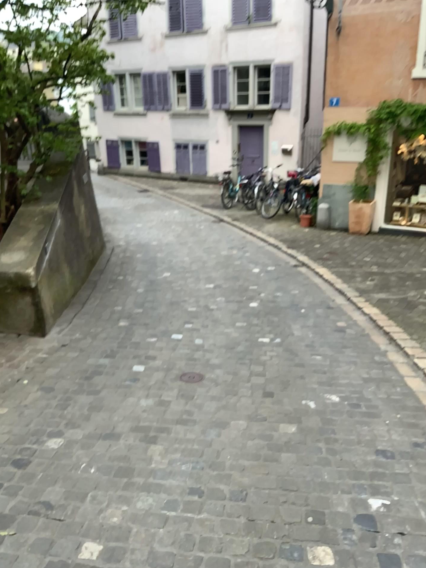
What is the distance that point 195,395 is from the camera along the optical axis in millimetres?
3137

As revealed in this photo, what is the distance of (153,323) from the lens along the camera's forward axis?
171 inches

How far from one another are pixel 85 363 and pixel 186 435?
121 centimetres

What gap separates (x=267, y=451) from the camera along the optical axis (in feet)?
8.34

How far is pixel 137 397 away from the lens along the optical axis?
310 cm

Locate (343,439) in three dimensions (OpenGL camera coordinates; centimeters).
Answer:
(72, -86, -265)

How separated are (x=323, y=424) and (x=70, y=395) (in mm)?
1600

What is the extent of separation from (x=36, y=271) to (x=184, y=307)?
1.42m

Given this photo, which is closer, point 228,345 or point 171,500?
point 171,500

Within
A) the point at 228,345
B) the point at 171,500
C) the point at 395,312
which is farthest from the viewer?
the point at 395,312

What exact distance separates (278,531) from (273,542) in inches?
2.1

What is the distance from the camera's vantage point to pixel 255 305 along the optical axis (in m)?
4.78

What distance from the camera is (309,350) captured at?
12.8 ft

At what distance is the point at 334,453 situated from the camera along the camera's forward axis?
2.53 metres

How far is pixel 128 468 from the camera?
2.39 m

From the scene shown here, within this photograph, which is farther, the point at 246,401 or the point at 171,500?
the point at 246,401

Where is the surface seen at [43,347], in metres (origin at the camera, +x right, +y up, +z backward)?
(-1.36, -0.51, -3.84)

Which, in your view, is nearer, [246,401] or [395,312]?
[246,401]

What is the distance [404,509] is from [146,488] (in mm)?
1159

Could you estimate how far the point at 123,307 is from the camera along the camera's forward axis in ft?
15.2

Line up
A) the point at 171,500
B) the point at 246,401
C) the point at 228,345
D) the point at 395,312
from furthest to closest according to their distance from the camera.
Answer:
1. the point at 395,312
2. the point at 228,345
3. the point at 246,401
4. the point at 171,500

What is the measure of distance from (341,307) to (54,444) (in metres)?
3.07

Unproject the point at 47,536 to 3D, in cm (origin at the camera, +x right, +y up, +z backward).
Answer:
(-68, -103, -197)
